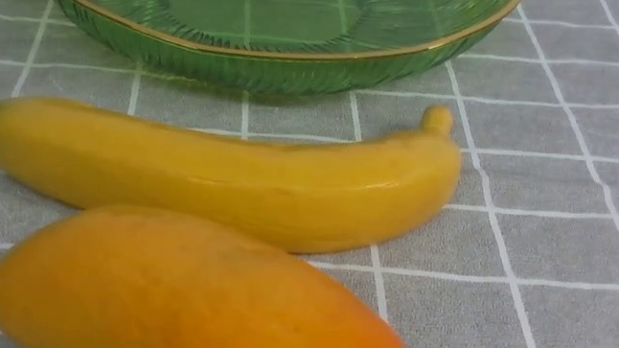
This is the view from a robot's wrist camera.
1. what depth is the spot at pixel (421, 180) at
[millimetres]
304
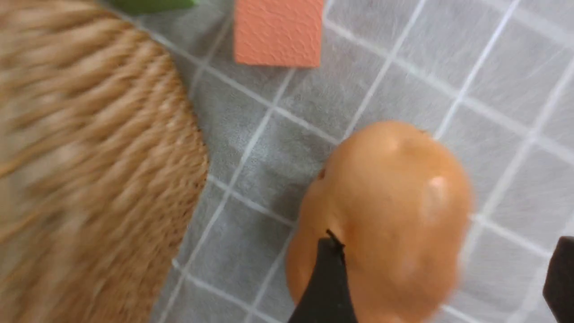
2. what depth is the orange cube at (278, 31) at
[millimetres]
156
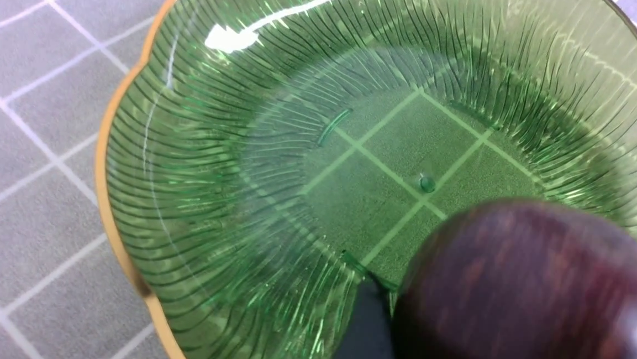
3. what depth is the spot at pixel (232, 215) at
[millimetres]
206
